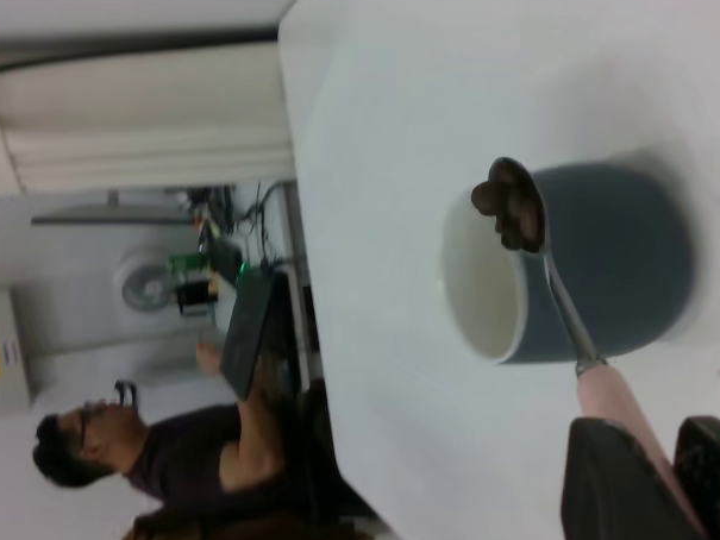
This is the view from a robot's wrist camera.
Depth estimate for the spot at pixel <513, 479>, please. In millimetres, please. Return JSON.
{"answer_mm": 510}
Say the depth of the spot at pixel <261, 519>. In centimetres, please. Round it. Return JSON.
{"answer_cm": 146}
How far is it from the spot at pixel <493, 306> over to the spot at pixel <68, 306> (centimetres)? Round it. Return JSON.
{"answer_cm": 284}
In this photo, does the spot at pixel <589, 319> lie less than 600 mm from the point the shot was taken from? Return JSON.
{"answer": true}
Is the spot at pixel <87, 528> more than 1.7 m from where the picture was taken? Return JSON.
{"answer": true}
